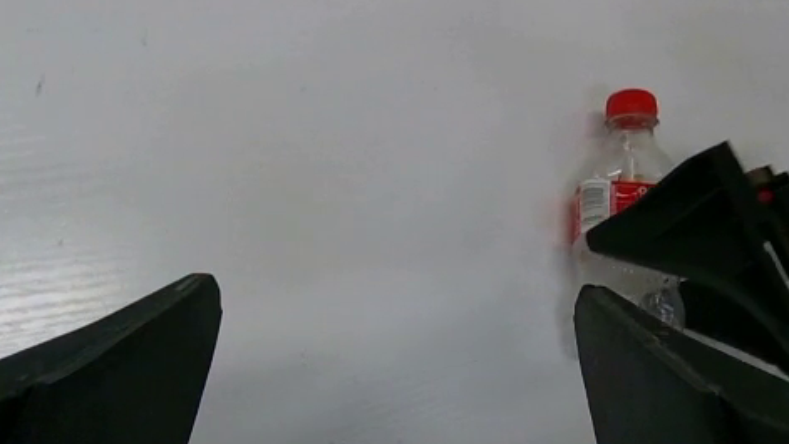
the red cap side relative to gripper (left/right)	right
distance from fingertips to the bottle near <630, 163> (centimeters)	25.8
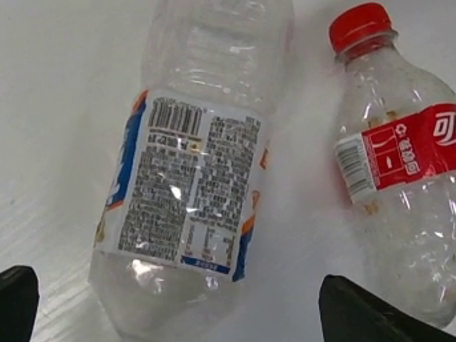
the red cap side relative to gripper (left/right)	right
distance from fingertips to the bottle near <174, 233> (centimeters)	5.9
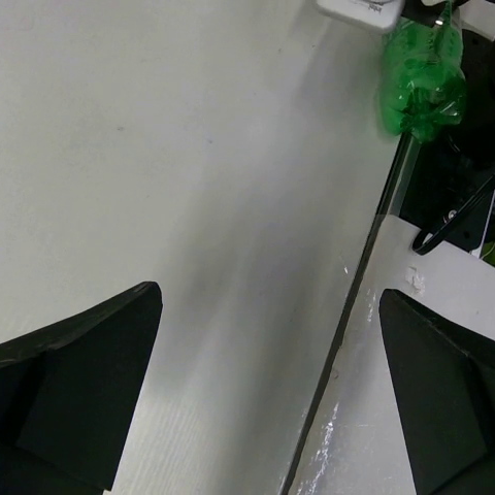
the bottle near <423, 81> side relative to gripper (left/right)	right
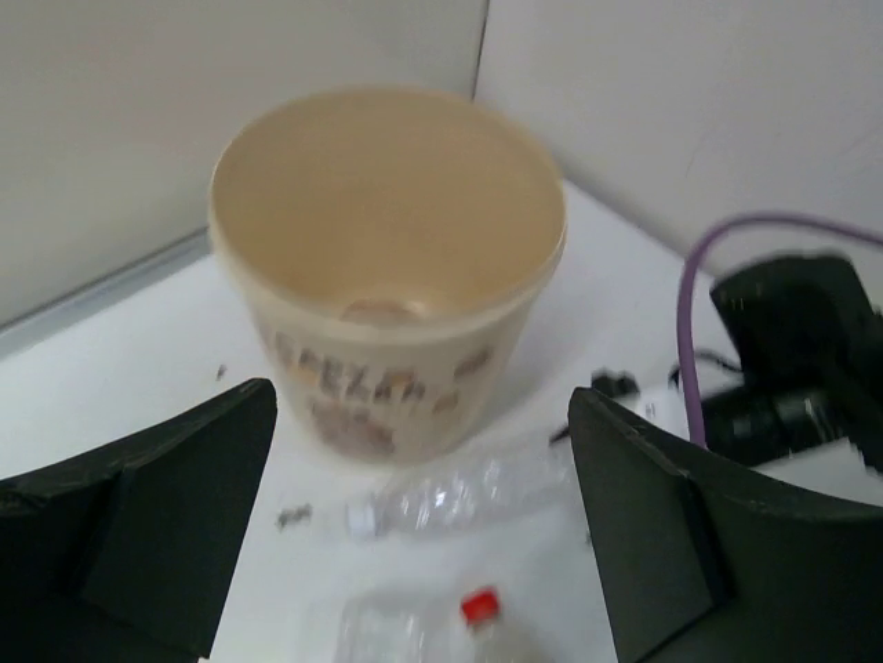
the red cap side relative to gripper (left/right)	right
